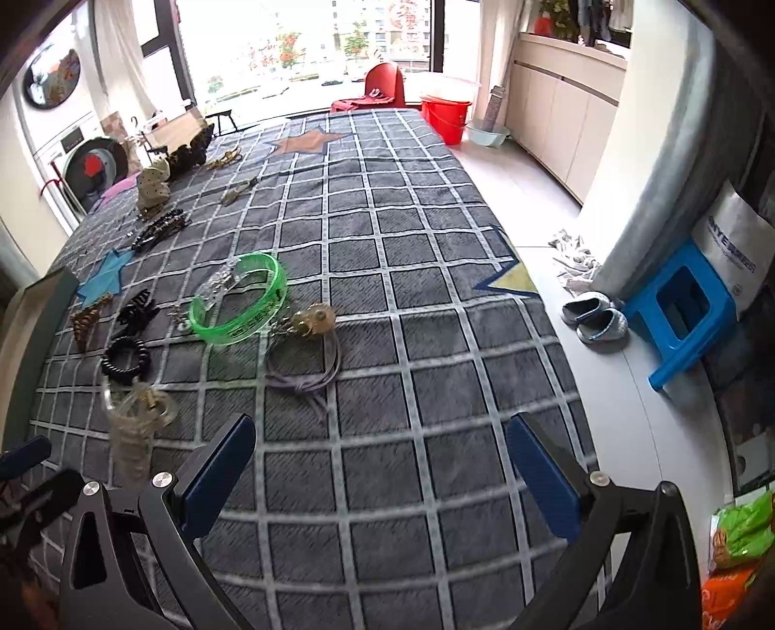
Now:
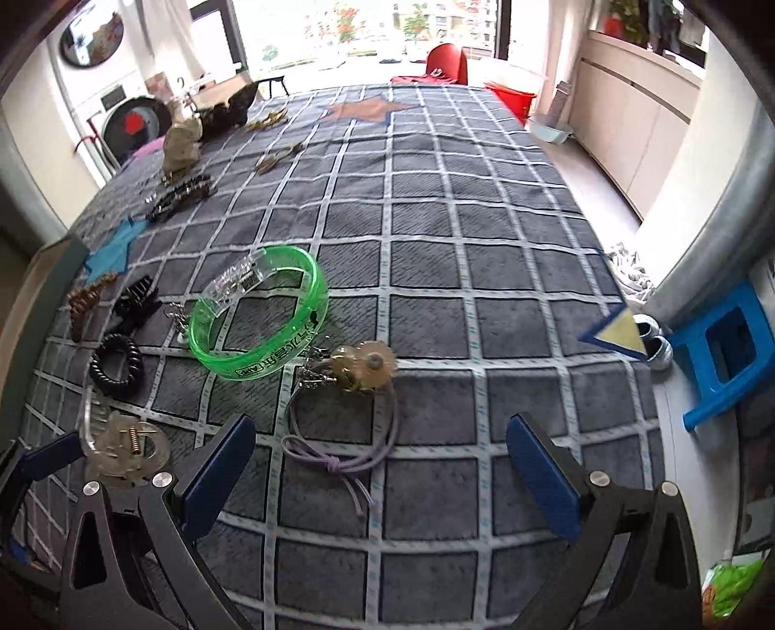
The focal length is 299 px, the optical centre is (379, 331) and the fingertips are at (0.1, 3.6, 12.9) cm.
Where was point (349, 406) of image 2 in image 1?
[307, 349]
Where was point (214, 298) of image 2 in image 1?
[205, 296]
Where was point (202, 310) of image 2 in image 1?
[197, 302]
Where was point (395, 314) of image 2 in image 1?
[334, 289]
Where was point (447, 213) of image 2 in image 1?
[370, 218]
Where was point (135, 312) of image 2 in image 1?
[138, 318]
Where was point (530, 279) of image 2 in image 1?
[433, 254]
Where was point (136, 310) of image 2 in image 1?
[139, 316]
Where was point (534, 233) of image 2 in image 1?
[438, 222]
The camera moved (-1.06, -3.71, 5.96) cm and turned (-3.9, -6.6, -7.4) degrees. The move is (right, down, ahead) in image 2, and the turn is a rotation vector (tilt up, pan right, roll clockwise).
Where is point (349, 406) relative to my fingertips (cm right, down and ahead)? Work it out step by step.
Match in image 1: (307, 349)
Lens distortion: small
Without the rotation = (307, 349) rotated by (3.9, 6.6, 7.4) degrees = (342, 321)
Shift in y = 321 - 406 = -85 px
Pixels from centre = 321 - 331 = -10 px
Depth = (focal length · move down - pixels from centre · move ahead) / shift = (299 · (-3.71) - (-10) · 5.96) / (-85) = (-1109.29 - (-59.6)) / (-85) = -1049.69 / (-85) = 12.3 cm
Right of the camera = (x - centre x) · depth / focal length = (349 - 379) · 12.3 / 299 = -1.2 cm
Down from the camera = (y - centre y) · depth / focal length = (406 - 331) · 12.3 / 299 = 3.1 cm
Offset = (right, down, depth) - fingertips = (-1.2, 3.1, 12.3) - (0.1, 3.6, 12.9) = (-1.3, -0.5, -0.6) cm
Between the fingers? yes
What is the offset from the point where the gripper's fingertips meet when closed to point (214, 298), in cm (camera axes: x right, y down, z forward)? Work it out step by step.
Match in image 1: (205, 296)
Lens distortion: too large to triangulate
Depth by eye ≈ 14.7 cm
Right of the camera ≈ -9.1 cm
Down from the camera ≈ -1.8 cm
Offset = (right, down, depth) - fingertips = (-9.1, -1.8, 14.7) - (0.1, 3.6, 12.9) = (-9.2, -5.4, 1.8) cm
Between the fingers? no
